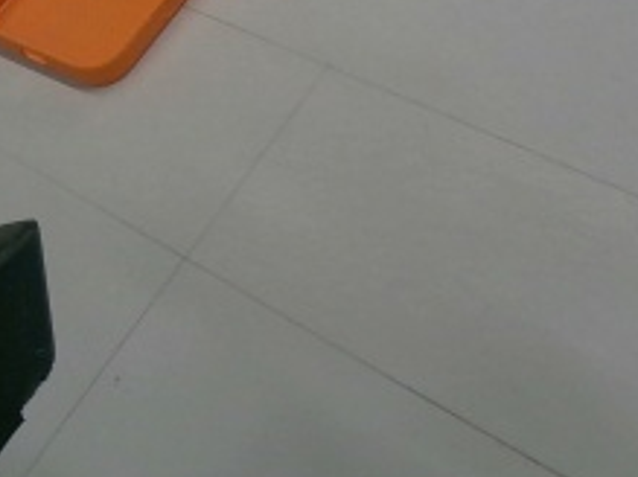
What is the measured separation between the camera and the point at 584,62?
232 millimetres

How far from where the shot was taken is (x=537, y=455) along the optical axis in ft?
0.585

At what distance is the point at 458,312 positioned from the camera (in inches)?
7.74

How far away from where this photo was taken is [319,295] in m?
0.202

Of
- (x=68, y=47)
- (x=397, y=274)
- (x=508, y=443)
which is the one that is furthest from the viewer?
(x=68, y=47)

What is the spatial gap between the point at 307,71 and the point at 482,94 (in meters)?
0.066

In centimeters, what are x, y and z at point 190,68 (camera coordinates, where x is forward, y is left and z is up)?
(24.5, 5.1, 6.7)

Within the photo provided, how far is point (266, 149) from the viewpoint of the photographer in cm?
22.6

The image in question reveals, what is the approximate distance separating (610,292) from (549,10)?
4.56 inches

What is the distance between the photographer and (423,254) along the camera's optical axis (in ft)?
0.674

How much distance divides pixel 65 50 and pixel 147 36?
1.40 inches

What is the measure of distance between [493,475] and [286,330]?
0.235 feet

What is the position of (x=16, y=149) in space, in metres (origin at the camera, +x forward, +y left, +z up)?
(0.234, 0.115, 0.034)

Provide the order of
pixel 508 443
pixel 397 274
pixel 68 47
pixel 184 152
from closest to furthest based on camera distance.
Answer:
pixel 508 443 < pixel 397 274 < pixel 184 152 < pixel 68 47

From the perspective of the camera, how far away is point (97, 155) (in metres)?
0.231

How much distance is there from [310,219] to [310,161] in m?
0.023

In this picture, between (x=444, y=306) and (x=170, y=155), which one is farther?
(x=170, y=155)

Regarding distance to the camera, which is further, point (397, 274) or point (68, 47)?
point (68, 47)

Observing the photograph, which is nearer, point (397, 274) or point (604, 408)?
point (604, 408)

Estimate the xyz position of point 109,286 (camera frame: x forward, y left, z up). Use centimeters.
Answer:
(20.9, 7.0, -1.6)

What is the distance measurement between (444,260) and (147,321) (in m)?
0.097

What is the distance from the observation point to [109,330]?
0.664ft

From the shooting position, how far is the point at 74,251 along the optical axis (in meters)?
0.215
